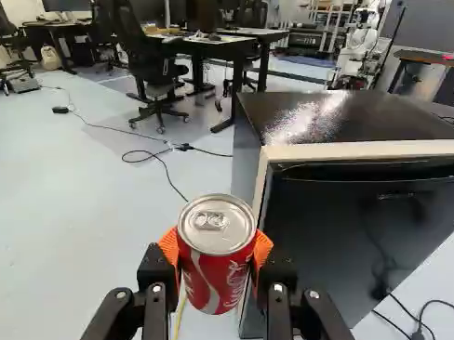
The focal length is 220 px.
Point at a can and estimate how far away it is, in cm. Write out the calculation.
Position in the image: (217, 228)
Edge pixels: (180, 254), (252, 254)
Size in pixels = 252 − 180 = 72 px
Actual size ≈ 5.2 cm
Depth = focal length × actual size ÷ size in pixels = 220 × 5.2 ÷ 72 = 15.9 cm
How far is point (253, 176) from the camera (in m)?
0.502
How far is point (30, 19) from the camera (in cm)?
412.5
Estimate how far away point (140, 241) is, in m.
1.224
